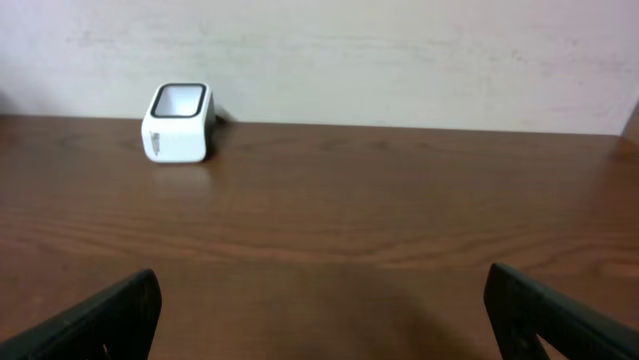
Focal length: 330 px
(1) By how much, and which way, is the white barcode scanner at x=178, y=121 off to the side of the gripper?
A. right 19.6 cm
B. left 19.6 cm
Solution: B.
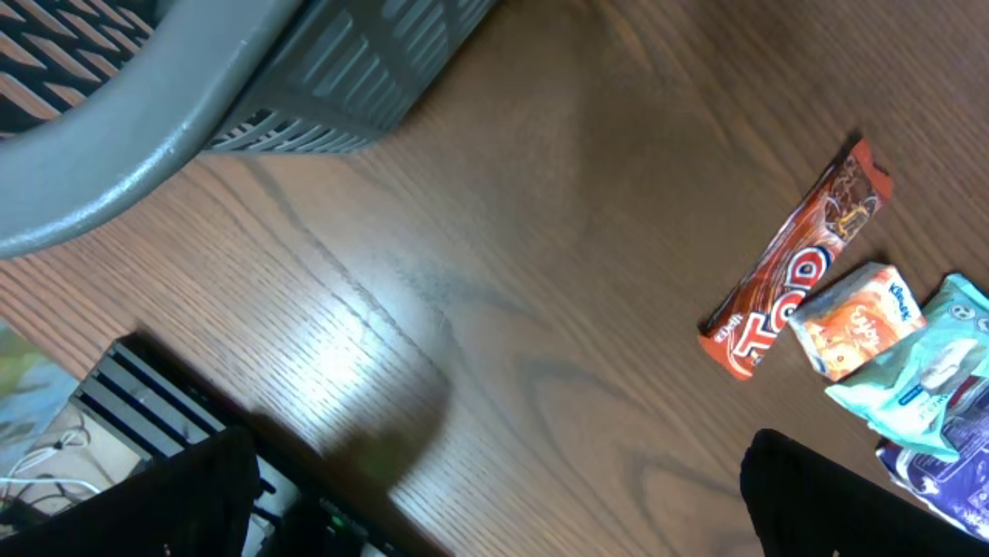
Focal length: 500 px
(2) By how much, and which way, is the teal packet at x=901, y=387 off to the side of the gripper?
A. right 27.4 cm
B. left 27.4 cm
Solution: A.
